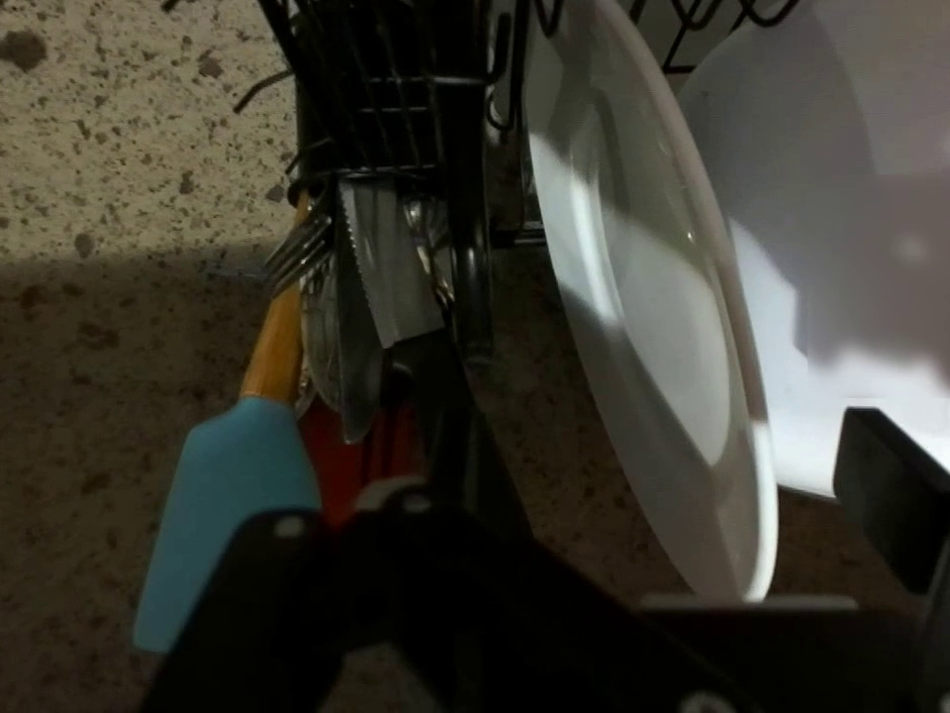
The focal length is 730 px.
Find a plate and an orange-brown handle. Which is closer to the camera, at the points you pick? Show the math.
Plate: pixel (673, 328), depth ≈ 26.0 cm
Orange-brown handle: pixel (278, 348), depth ≈ 30.9 cm
Comparison: 26.0 < 30.9
Closer to the camera: plate
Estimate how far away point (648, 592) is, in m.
0.394
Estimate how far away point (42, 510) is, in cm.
38.5
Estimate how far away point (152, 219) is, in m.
0.406
